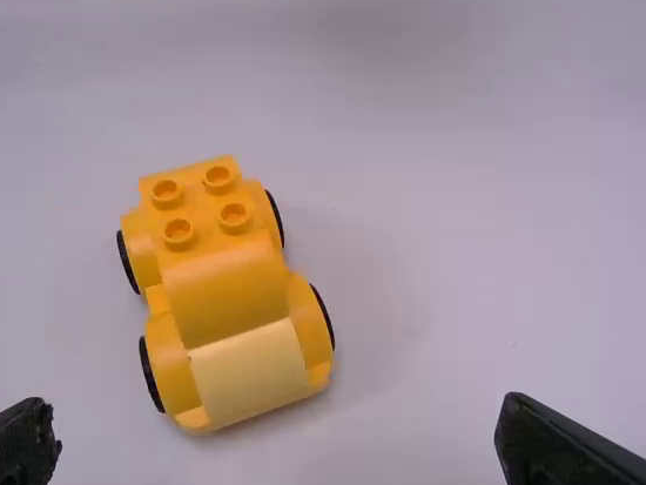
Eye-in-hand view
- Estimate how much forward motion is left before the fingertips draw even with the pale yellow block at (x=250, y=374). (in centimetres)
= 3.7
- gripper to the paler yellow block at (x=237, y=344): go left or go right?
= left
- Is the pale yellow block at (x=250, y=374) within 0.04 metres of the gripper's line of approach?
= yep
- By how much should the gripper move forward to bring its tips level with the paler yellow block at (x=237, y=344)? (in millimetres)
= 40
